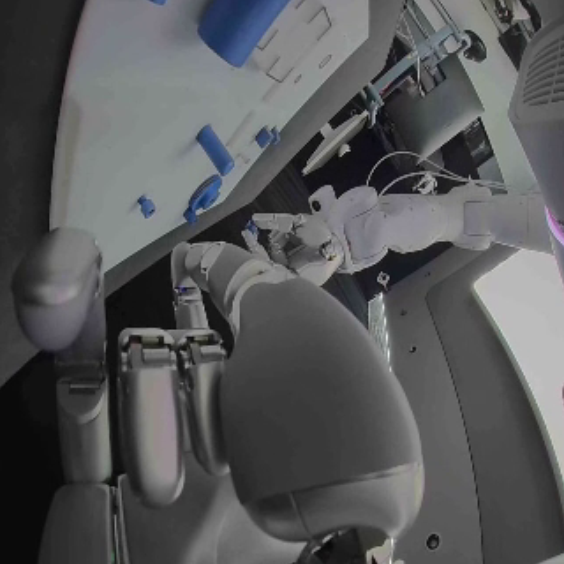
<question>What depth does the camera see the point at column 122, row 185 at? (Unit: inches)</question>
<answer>5.5in</answer>
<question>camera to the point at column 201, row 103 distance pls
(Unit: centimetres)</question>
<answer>15.2cm</answer>
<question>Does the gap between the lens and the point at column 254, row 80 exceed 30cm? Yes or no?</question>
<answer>No</answer>
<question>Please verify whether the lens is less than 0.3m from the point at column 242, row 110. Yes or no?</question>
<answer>Yes</answer>
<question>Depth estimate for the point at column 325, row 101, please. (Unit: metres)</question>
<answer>0.480m</answer>
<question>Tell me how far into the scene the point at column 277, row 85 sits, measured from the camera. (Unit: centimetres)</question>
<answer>23.2cm</answer>
